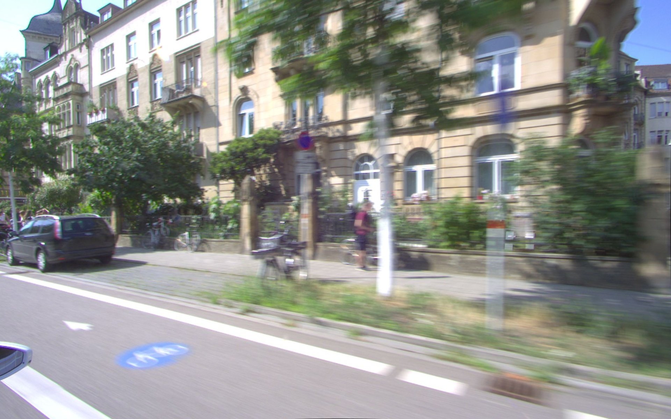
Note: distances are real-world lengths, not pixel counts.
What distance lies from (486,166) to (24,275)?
15.0 m

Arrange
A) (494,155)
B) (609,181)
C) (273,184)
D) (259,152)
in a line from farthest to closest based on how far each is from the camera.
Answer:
(273,184) > (259,152) > (494,155) > (609,181)

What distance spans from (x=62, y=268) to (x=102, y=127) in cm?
758

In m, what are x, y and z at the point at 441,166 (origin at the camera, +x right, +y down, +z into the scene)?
(4.20, -1.92, 13.71)

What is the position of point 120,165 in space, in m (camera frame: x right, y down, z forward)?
(-8.87, -1.99, 14.14)

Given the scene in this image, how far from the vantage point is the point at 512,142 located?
493 inches

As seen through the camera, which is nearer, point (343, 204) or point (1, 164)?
point (343, 204)

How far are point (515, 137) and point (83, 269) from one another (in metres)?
14.4

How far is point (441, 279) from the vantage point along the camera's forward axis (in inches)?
288

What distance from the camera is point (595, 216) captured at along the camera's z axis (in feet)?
21.0

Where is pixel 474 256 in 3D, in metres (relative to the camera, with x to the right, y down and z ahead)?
(3.14, 0.88, 7.76)

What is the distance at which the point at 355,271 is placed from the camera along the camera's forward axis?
27.2ft

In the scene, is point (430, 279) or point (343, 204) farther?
point (343, 204)

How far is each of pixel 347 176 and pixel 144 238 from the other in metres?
9.30

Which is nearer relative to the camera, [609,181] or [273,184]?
[609,181]

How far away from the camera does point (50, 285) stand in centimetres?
767

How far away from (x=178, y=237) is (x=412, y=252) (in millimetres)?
9292

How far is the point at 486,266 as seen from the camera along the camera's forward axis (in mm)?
7578

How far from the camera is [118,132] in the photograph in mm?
14979

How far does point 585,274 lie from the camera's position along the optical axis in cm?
661

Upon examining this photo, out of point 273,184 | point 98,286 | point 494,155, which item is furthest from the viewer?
point 273,184

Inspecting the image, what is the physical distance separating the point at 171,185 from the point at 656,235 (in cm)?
1558

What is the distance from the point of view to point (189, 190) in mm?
16184
